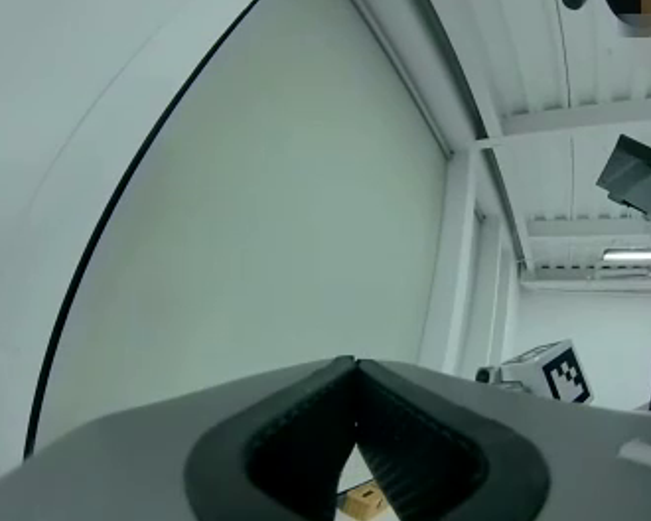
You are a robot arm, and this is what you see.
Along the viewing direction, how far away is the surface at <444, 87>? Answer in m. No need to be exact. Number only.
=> 1.4
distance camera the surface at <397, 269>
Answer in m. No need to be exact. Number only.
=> 1.3
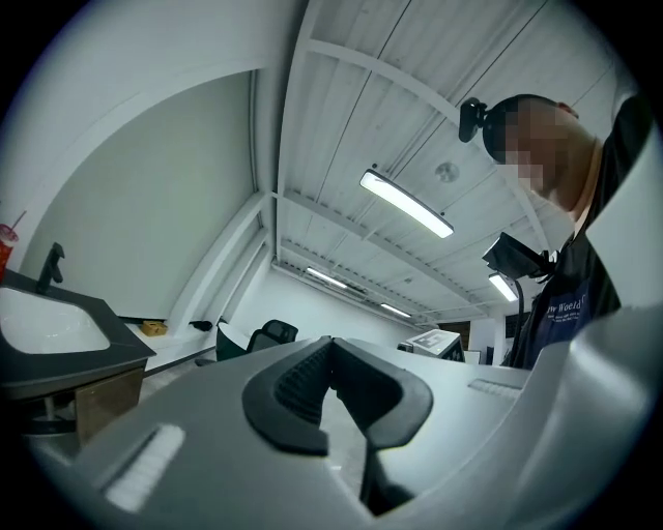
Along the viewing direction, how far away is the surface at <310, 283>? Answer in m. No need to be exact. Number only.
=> 4.5
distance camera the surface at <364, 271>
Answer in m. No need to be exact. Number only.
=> 3.7
